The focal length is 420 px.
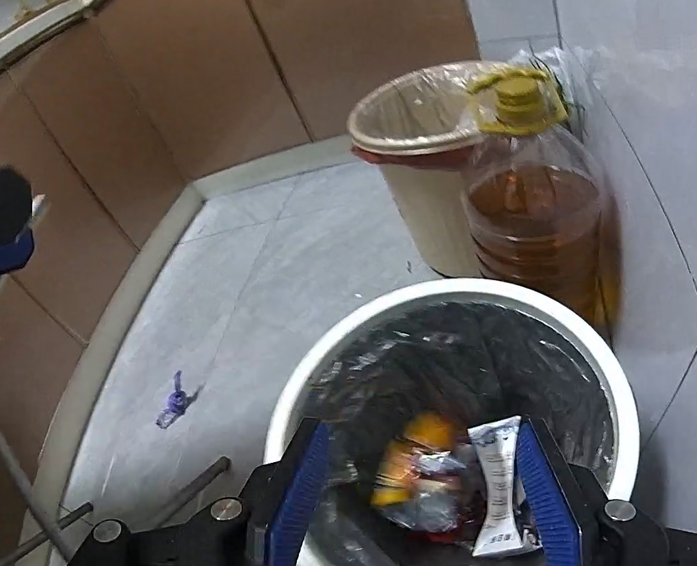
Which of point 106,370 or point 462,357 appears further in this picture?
point 106,370

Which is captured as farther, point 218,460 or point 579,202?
point 218,460

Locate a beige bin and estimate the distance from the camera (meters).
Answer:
[420, 184], 0.517 meters

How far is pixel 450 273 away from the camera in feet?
2.16

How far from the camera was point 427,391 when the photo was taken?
0.36m

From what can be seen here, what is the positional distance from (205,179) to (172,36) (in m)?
0.46

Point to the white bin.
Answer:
(618, 402)

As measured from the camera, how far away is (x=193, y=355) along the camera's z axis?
807 millimetres

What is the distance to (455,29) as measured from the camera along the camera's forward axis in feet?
2.43

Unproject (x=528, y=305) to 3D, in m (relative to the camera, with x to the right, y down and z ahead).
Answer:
(0.125, 0.015, 0.277)

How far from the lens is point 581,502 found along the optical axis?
2.67 inches

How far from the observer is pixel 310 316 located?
74.6 centimetres

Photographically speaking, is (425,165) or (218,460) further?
(218,460)

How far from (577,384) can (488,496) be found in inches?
5.20

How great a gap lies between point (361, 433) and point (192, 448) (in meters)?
0.45

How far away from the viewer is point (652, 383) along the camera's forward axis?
291 mm

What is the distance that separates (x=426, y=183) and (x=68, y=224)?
83.4 cm

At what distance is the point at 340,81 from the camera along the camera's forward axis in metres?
0.90

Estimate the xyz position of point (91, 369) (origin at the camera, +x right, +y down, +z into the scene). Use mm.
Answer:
(-626, 185, 862)
